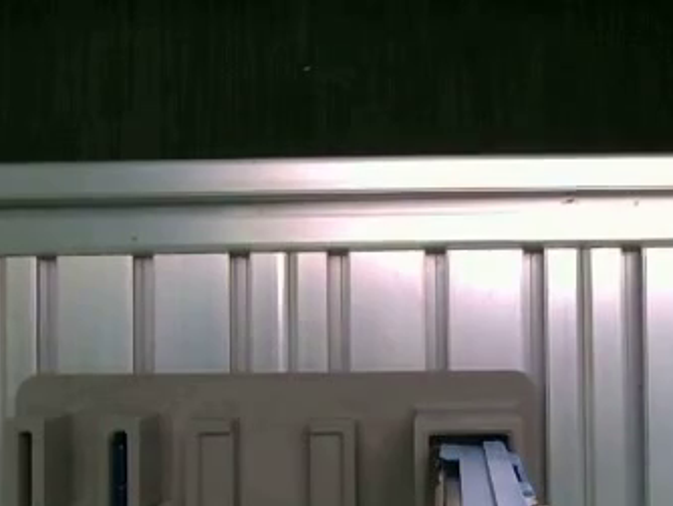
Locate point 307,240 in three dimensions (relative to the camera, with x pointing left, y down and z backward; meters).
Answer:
(0.011, -0.005, -0.327)

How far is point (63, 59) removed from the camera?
122.8cm

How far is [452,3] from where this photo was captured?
1151 millimetres

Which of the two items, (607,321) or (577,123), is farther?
(577,123)

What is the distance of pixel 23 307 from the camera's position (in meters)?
0.341

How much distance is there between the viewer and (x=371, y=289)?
323 mm

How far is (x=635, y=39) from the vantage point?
1.110 meters

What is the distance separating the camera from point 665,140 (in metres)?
1.095

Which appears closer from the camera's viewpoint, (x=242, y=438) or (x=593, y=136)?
(x=242, y=438)

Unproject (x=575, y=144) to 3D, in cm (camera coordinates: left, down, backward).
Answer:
(-34.0, -15.6, -111.2)

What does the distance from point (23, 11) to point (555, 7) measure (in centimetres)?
77.0

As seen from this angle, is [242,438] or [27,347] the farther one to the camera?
[27,347]

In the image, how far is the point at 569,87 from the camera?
1.119m

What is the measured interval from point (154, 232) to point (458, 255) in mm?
123

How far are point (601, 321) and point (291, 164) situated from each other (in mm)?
141

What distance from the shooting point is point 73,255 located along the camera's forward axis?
1.117 feet

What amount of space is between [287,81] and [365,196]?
883 mm
